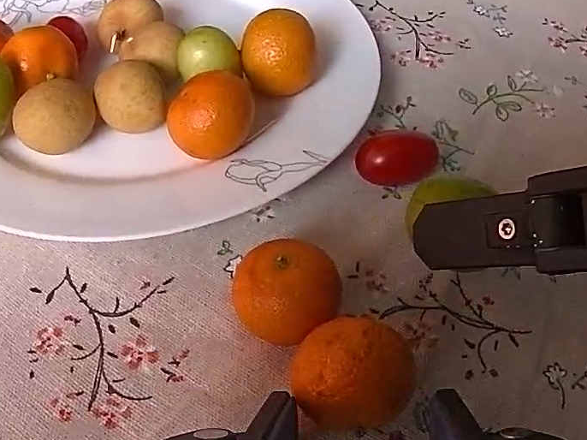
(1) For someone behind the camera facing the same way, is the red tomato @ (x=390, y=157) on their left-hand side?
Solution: No.
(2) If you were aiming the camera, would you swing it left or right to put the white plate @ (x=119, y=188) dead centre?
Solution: Left.
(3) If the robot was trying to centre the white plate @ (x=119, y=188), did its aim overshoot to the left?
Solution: No.
